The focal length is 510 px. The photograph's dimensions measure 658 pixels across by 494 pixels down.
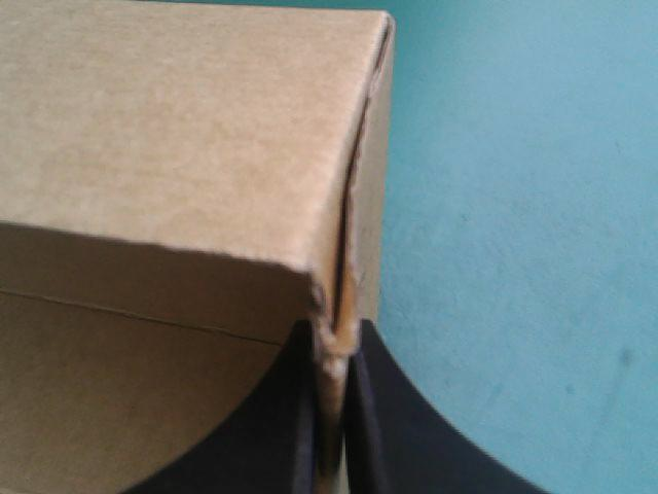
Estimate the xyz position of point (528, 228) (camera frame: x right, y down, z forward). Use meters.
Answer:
(0.125, 0.004, 0.318)

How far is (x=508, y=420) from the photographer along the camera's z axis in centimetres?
27.3

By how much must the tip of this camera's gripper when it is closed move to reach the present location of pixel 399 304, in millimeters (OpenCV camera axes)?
(41, 16, 179)

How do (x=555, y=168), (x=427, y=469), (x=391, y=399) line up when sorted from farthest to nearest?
1. (x=555, y=168)
2. (x=391, y=399)
3. (x=427, y=469)

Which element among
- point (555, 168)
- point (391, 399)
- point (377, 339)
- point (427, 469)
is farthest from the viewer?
point (555, 168)

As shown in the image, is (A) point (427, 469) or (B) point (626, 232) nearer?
(A) point (427, 469)

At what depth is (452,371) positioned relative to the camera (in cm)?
28.4

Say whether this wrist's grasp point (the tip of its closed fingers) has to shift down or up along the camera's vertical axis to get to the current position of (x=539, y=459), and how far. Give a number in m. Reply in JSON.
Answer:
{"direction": "down", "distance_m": 0.090}

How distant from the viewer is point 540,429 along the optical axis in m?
0.271

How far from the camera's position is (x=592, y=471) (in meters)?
0.262

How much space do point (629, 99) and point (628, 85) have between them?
12 millimetres

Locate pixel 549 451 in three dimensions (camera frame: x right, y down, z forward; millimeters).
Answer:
(115, 118, 267)

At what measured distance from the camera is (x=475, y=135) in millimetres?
350

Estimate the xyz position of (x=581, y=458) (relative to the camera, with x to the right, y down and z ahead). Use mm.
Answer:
(131, 121, 264)

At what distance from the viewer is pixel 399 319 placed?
0.975 ft

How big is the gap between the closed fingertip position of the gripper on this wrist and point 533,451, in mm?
199

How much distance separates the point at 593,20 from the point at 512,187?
0.550ft

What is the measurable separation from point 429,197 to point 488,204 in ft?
0.124

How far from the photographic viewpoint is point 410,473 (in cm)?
6.3

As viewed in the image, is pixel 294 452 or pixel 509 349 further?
pixel 509 349

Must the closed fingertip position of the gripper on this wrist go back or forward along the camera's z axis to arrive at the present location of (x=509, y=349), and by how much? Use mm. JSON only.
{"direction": "forward", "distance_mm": 166}

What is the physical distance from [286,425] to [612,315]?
0.906 feet

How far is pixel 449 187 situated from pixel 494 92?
87mm

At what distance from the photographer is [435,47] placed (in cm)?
38.7

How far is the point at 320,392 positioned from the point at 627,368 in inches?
10.19

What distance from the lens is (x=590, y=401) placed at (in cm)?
27.5

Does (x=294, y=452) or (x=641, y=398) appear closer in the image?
(x=294, y=452)
